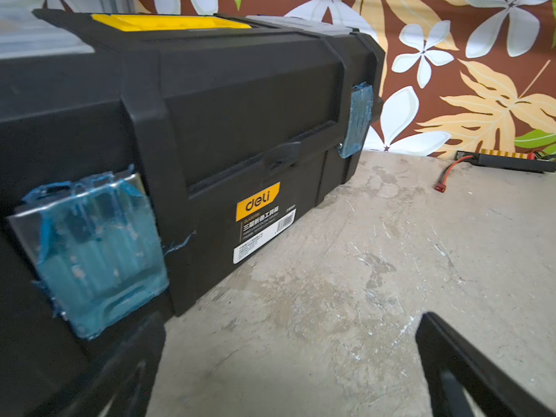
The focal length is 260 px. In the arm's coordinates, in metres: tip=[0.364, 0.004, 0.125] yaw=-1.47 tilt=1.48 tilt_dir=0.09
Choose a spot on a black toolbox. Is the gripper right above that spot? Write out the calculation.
Black toolbox: at (166, 133)
Where the gripper would land: below the picture
Gap right in the picture ~ -0.064 m
Gap up in the picture ~ 0.063 m
Picture right, in the arm's axes = (cos(yaw), sin(yaw)) = (cos(-1.47), sin(-1.47)) = (0.101, -0.995)
Picture up, in the arm's axes = (-sin(yaw), cos(yaw)) = (0.995, 0.101)
Move = gap right * picture right + gap up * picture up = -0.064 * (0.101, -0.995) + 0.063 * (0.995, 0.101) = (0.056, 0.070) m
Target = tip + move = (0.364, 0.004) + (0.056, 0.070) = (0.420, 0.074) m
Distance to move = sqrt(0.056**2 + 0.070**2) = 0.090 m
Lined up (within 0.02 m)? 0.090 >= 0.02, so no
